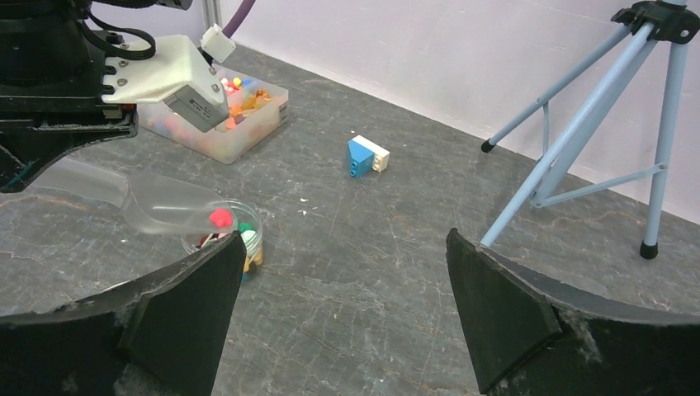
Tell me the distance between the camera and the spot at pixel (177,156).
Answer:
Its depth is about 21.5 in.
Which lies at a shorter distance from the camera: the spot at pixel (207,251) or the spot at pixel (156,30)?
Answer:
It's the spot at pixel (207,251).
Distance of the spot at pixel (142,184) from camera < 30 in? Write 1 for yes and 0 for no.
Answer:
1
